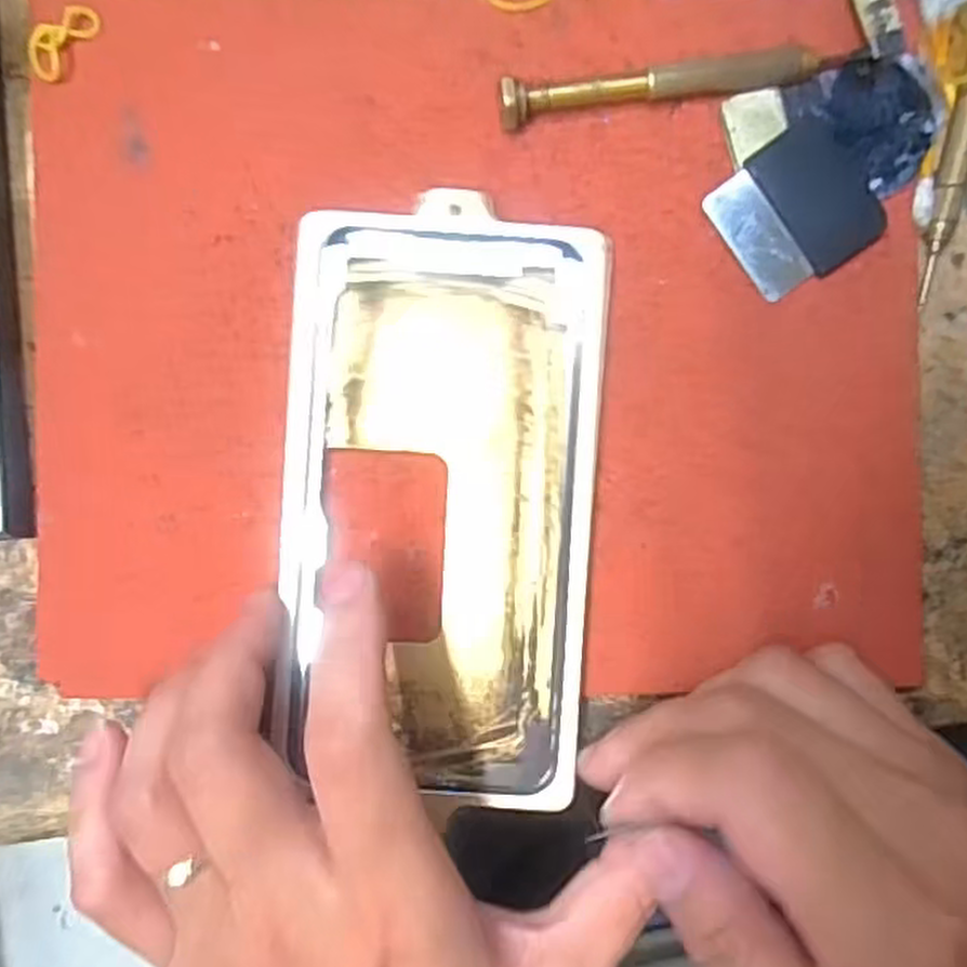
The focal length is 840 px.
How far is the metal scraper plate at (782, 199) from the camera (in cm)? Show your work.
Edges: (733, 256), (862, 163)
Physical size across the view ≈ 4.5 cm
Size in the image = √((862 - 733)² + (256 - 163)²) = 159 px
Distance from the camera = focal length × physical size / size in the image = 840 × 4.5 / 159 = 23.8 cm
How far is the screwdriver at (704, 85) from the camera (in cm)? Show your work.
Edges: (498, 94), (868, 53)
Physical size across the view ≈ 10.3 cm
Size in the image = √((868 - 498)² + (94 - 53)²) = 372 px
Distance from the camera = focal length × physical size / size in the image = 840 × 10.3 / 372 = 23.3 cm
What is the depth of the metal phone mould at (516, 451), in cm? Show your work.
Edges: (470, 191), (430, 793)
Physical size across the view ≈ 16.7 cm
Size in the image = √((470 - 430)² + (793 - 191)²) = 603 px
Distance from the camera = focal length × physical size / size in the image = 840 × 16.7 / 603 = 23.3 cm
